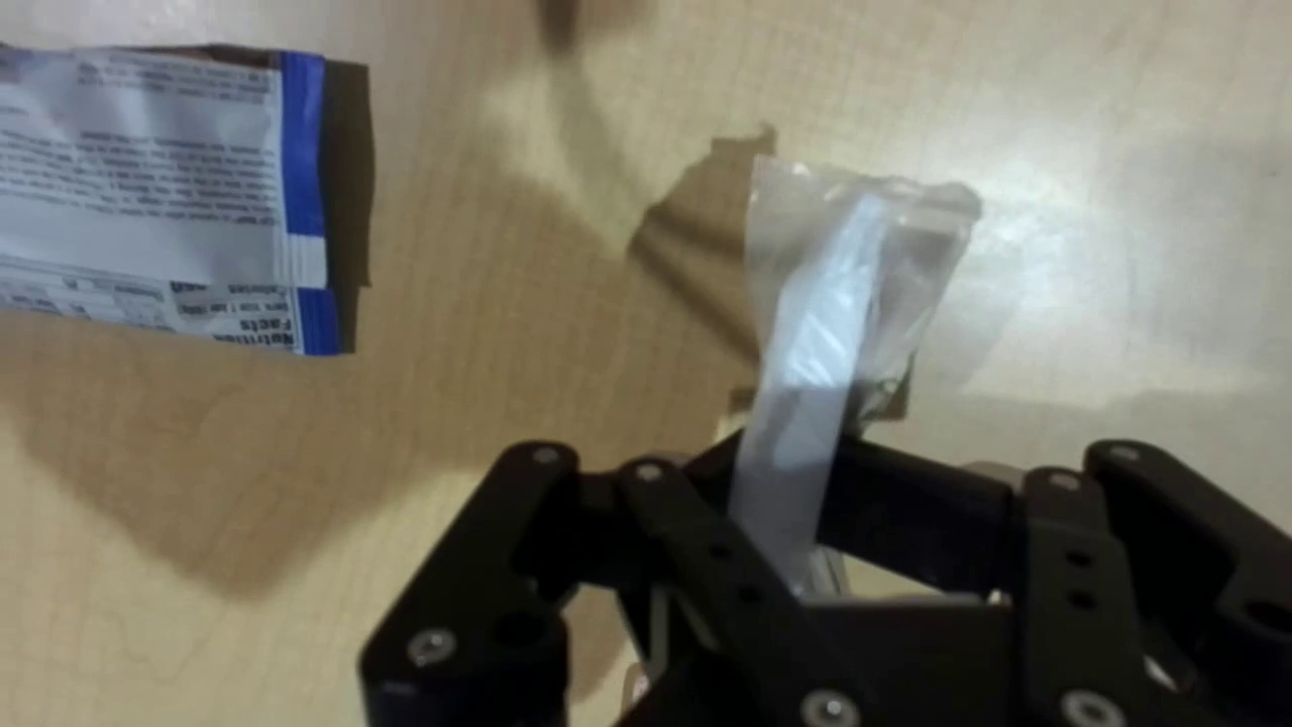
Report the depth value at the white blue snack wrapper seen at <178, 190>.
roughly 0.166 metres
